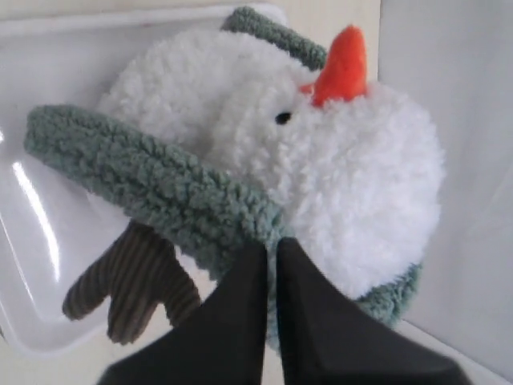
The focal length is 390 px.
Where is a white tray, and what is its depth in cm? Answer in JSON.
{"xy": [58, 59], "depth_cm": 22.3}
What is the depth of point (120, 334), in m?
0.146
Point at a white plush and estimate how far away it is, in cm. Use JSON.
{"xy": [351, 168], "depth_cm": 14.3}
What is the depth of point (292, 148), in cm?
14.3
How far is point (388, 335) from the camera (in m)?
0.065
